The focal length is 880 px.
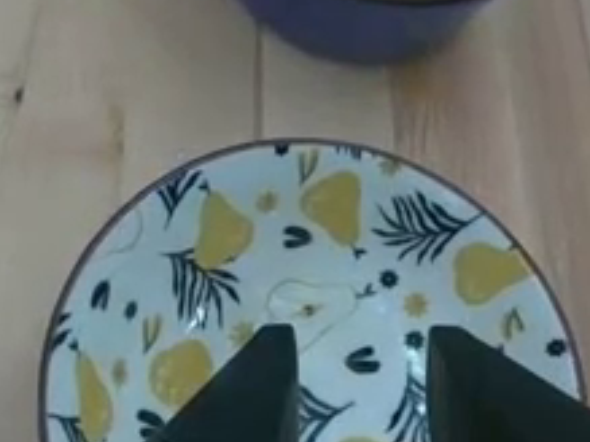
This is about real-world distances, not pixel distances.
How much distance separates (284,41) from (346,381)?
0.122 m

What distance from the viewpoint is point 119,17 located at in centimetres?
29.2

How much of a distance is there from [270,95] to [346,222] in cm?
7.6

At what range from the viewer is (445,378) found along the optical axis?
95 mm

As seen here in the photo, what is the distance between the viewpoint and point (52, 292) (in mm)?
249

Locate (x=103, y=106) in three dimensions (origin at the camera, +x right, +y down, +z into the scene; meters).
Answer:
(-0.061, -0.037, 0.277)

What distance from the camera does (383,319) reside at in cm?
24.1

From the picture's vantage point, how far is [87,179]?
26.5cm

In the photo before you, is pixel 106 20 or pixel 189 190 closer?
pixel 189 190

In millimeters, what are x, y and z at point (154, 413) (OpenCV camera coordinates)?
(-36, 49, 223)

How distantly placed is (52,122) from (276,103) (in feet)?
0.236

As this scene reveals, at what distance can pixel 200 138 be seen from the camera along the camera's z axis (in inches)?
10.95

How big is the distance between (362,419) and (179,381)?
0.050m

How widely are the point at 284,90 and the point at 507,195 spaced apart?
3.22 inches

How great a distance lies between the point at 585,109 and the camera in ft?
1.023

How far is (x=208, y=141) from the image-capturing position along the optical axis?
278mm

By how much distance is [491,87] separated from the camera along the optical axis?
0.308 meters

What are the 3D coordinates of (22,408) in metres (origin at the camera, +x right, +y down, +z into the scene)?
(-0.073, 0.050, 0.234)

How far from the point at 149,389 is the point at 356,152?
7.9cm
